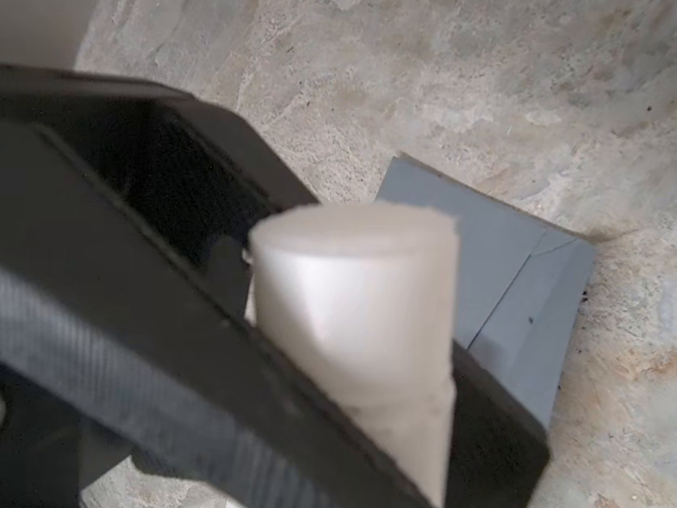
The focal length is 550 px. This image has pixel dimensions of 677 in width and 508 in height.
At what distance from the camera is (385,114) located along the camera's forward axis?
0.331 m

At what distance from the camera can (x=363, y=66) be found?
13.67 inches

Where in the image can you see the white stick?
(354, 319)

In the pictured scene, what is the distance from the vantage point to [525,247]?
0.267 metres

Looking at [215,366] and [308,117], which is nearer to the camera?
[215,366]

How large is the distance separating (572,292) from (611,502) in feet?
0.288

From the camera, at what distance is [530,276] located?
0.867 ft

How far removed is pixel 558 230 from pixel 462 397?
202 millimetres

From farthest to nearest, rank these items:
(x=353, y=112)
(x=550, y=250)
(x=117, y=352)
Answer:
1. (x=353, y=112)
2. (x=550, y=250)
3. (x=117, y=352)

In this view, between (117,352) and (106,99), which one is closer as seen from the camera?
(117,352)

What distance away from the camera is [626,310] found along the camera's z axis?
0.239 metres

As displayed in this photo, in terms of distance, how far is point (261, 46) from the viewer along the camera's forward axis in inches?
15.79

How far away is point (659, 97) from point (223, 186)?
233 mm

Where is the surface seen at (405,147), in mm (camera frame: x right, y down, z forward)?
(38, -53, 320)

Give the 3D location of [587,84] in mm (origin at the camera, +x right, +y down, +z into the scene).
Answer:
(118, -72, 269)

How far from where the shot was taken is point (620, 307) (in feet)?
0.789

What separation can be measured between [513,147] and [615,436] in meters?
0.138

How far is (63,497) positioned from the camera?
71mm
